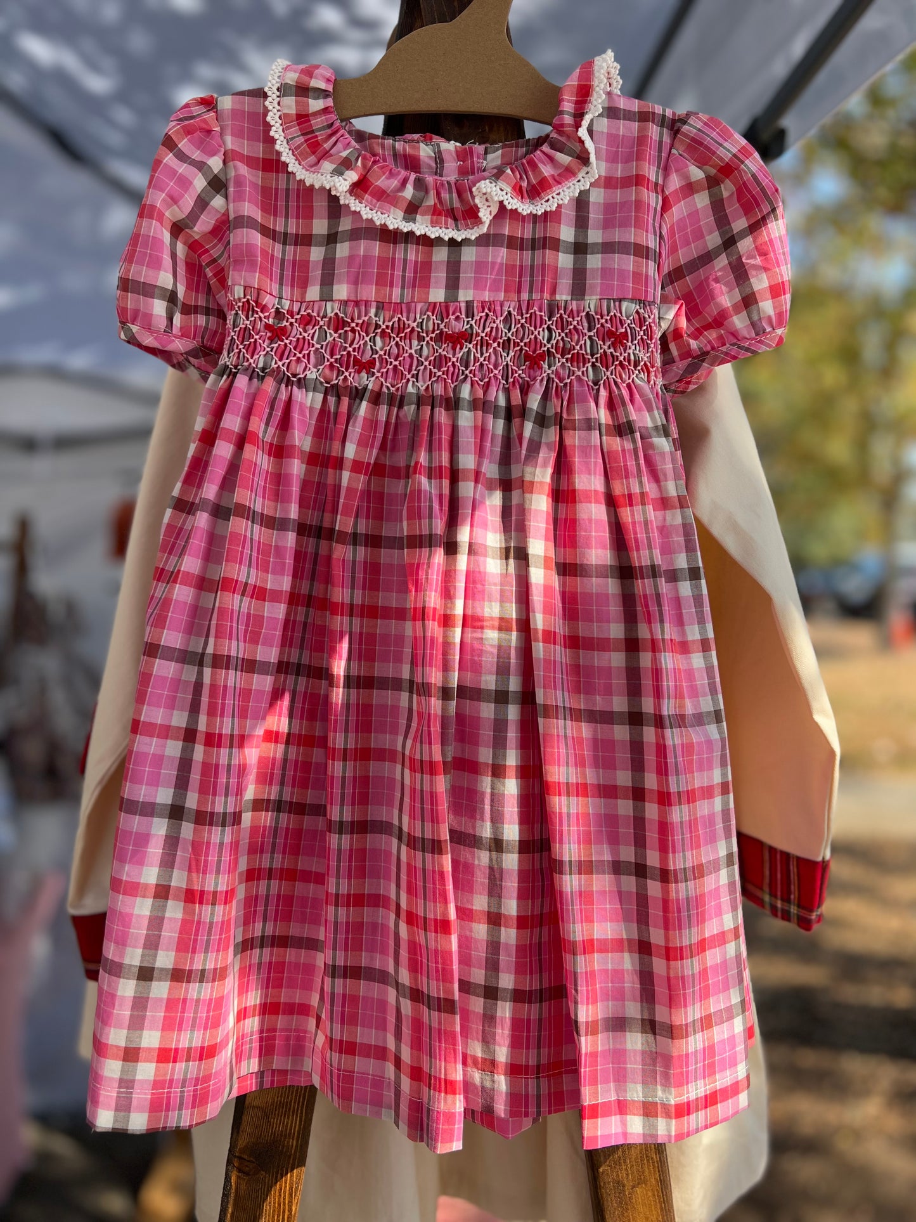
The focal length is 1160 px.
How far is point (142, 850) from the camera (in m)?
0.549
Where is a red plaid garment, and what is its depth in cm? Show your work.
Pixel: (433, 622)
Opposite edges: (412, 1136), (456, 146)
Span in the image = √((456 − 412)² + (1136 − 146)²) = 991 px
Actual span ≈ 47.9 cm
Distance from the camera = focal length × actual span ÷ span in the image = 1160 × 47.9 ÷ 991 = 56.1 cm
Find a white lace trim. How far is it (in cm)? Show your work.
Pixel: (479, 191)
Opposite edges: (291, 171), (594, 154)
Span in the image = √((594 − 291)² + (171 − 154)²) = 303 px
Actual span ≈ 14.6 cm
Distance from the camera = focal length × actual span ÷ span in the image = 1160 × 14.6 ÷ 303 = 55.9 cm
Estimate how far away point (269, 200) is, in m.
0.573
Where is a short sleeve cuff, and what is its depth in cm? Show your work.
Pixel: (172, 350)
Opposite edges: (118, 328), (215, 368)
Span in the image = √((215 − 118)² + (368 − 328)²) = 105 px
Actual span ≈ 5.3 cm
Distance from the camera = focal length × actual span ÷ span in the image = 1160 × 5.3 ÷ 105 = 58.6 cm
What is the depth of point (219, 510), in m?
0.574
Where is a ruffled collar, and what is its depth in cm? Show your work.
Pixel: (433, 160)
Opposite edges: (277, 150), (595, 163)
Span in the image = √((595 − 277)² + (163 − 150)²) = 318 px
Actual span ≈ 15.4 cm
Distance from the camera = focal length × actual span ÷ span in the image = 1160 × 15.4 ÷ 318 = 56.2 cm
